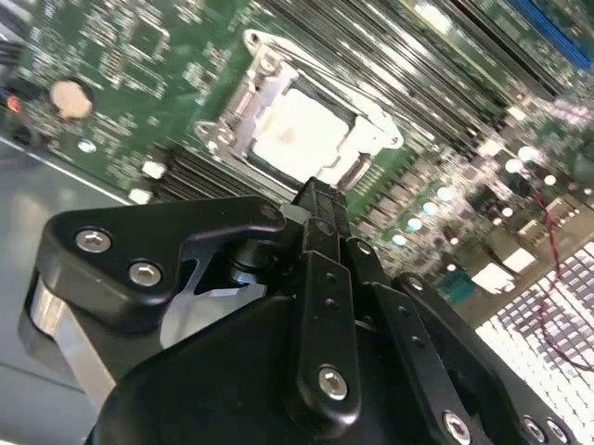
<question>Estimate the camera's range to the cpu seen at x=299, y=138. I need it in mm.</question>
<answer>206</answer>
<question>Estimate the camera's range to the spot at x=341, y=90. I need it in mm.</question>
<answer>199</answer>
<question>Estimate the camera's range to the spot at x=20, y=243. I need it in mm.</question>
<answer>230</answer>
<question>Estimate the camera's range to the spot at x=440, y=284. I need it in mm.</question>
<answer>273</answer>
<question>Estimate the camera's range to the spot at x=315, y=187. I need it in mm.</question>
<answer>160</answer>
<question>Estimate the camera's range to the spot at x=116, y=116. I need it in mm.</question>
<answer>208</answer>
